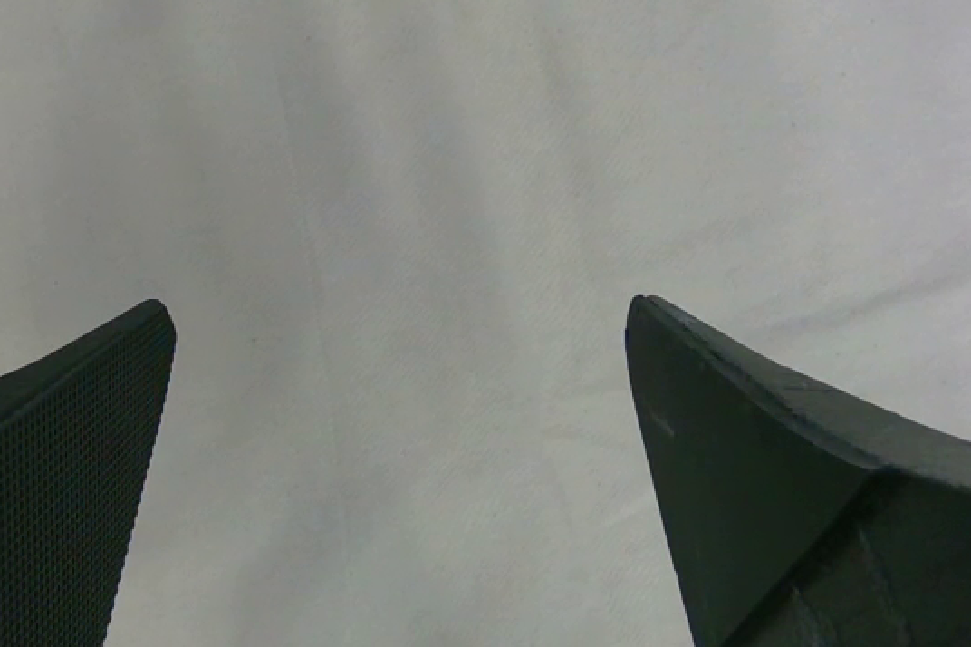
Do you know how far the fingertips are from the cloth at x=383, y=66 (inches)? Approximately 5.6 in
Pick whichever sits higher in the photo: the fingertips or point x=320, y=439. The fingertips
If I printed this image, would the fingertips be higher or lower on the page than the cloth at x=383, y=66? Lower
